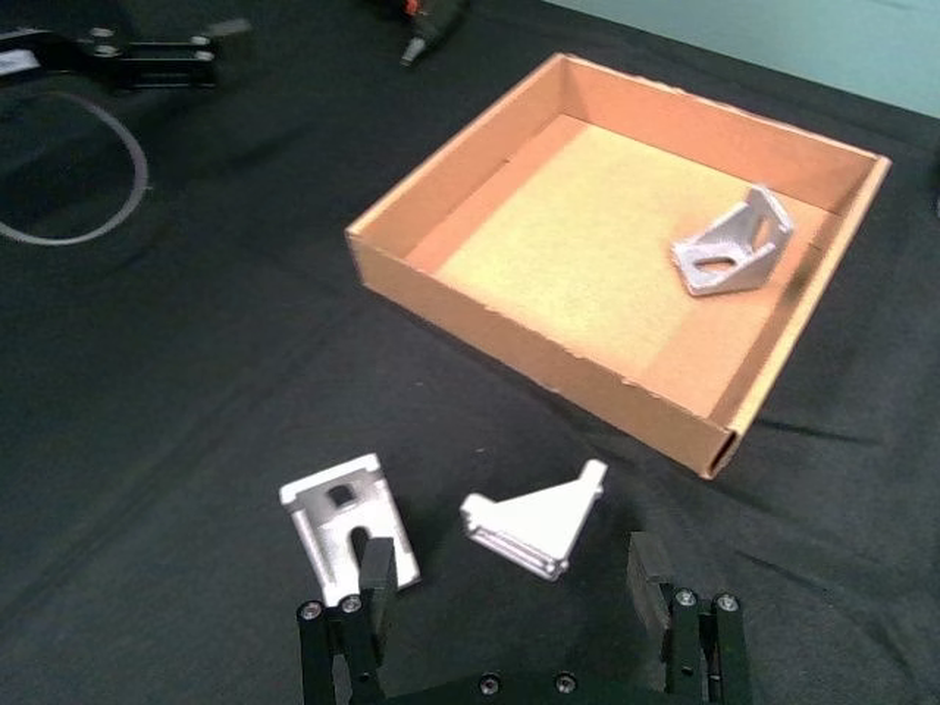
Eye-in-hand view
Set the gripper width for the shallow tan cardboard box seen at <514, 342>: how wide is it? Answer in cm. Round it.
Answer: 20 centimeters
Distance of the silver triangular metal angle iron seen at <536, 520> relative to the shallow tan cardboard box seen at <514, 342>? Answer in cm. Round it.
Answer: 9 centimeters
Depth comparison between the shallow tan cardboard box seen at <514, 342> and the silver triangular metal angle iron seen at <536, 520>: which is farther?
Answer: The shallow tan cardboard box
